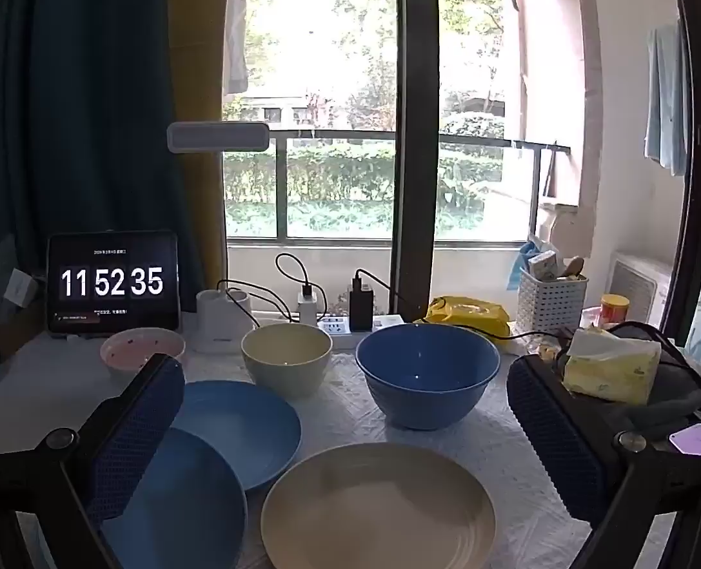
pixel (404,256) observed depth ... 75.3 cm
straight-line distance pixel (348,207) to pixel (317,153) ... 34.3 cm
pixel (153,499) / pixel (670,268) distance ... 241.4 cm
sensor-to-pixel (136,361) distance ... 49.9 cm
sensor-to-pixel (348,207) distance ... 217.1 cm
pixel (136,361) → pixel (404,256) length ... 50.7 cm
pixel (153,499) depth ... 28.3 cm
